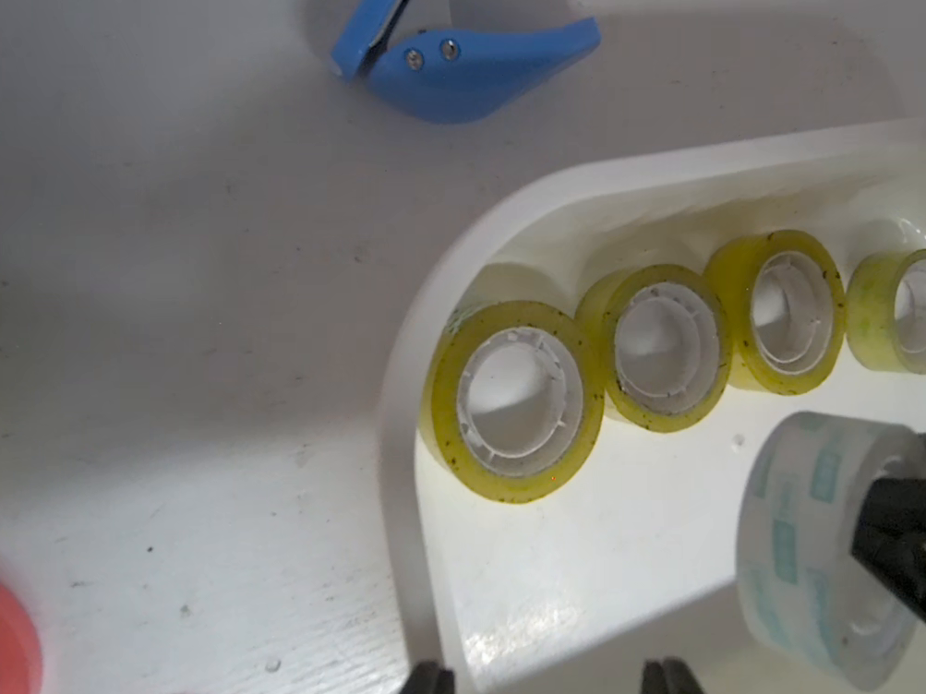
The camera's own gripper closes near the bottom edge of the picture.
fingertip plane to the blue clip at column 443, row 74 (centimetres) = 9
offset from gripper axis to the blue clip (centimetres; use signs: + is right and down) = -3, -7
